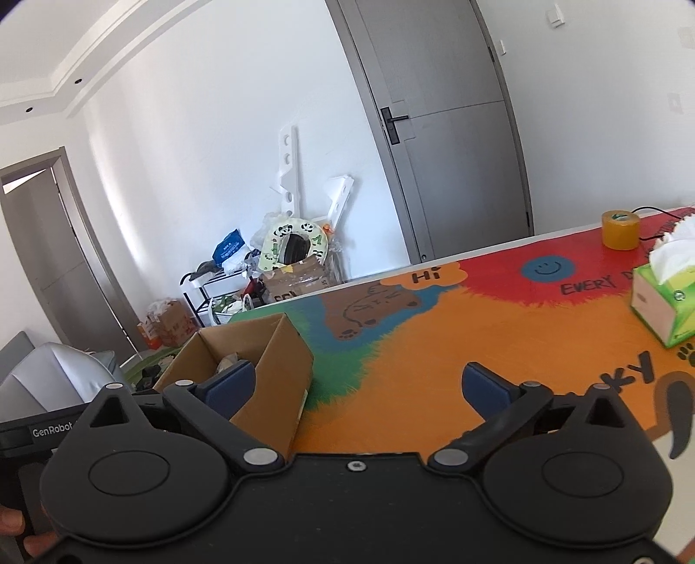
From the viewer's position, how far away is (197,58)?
5.069ft

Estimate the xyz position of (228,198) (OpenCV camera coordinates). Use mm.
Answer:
(-860, -588, 1994)

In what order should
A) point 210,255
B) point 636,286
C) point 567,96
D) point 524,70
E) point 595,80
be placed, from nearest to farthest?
1. point 636,286
2. point 595,80
3. point 567,96
4. point 524,70
5. point 210,255

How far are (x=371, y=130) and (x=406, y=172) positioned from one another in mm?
329

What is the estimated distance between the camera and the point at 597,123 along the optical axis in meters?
0.81

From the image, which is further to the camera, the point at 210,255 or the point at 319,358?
the point at 210,255

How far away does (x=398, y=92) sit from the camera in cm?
161.9

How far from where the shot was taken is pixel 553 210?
1.49 metres

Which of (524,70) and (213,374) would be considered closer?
(213,374)

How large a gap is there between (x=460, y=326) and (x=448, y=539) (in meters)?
0.41

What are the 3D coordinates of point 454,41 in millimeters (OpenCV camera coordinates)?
(567, -1428, 1425)

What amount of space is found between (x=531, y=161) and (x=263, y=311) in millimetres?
1707

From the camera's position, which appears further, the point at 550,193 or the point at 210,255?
the point at 210,255

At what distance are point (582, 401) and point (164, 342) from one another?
2.88m

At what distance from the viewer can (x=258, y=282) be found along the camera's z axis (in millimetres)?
2085

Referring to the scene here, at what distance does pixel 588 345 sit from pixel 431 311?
23.5 cm

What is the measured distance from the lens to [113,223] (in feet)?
7.04

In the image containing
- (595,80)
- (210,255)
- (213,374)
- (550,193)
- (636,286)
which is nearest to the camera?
(636,286)

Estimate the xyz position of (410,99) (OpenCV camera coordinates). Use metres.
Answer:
(0.306, -1.078, 1.632)

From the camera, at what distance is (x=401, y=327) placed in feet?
1.51

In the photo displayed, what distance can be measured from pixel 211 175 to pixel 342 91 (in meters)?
1.01

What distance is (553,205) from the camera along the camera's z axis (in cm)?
146.5

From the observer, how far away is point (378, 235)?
2.04m
